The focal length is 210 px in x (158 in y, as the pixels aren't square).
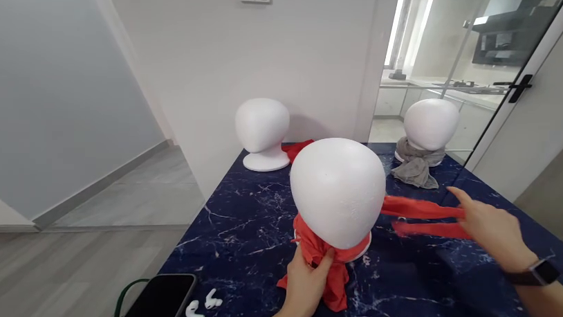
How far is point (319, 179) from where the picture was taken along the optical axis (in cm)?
30.4

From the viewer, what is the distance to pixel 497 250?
0.262 m

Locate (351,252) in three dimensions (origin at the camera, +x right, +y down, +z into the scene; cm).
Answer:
(12.2, 21.8, 37.1)

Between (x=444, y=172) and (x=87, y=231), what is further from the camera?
(x=87, y=231)

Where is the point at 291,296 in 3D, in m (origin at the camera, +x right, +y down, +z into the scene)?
(0.017, 0.260, 0.326)

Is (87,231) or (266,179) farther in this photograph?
(87,231)

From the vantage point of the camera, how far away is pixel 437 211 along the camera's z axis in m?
0.366

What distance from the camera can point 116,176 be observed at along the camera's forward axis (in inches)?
91.20

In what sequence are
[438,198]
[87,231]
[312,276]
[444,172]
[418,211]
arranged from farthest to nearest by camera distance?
[87,231] > [444,172] > [438,198] > [418,211] > [312,276]

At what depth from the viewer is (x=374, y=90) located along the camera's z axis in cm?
74.1

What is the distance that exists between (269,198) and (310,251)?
0.263m

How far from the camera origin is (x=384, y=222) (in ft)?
1.564

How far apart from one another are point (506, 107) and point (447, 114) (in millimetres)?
782

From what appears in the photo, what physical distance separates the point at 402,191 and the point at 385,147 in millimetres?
309

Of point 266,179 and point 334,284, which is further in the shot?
point 266,179

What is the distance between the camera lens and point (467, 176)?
23.84 inches

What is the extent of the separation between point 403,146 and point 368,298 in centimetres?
55.8

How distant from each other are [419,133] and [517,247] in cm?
47.0

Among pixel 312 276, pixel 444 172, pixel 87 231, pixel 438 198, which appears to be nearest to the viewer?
pixel 312 276

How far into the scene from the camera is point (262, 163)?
72.7 centimetres

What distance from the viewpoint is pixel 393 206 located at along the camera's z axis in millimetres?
414

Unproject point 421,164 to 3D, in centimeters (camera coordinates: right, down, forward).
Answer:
(44.0, 2.7, 61.2)

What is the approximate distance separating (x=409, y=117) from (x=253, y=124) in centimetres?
50.2
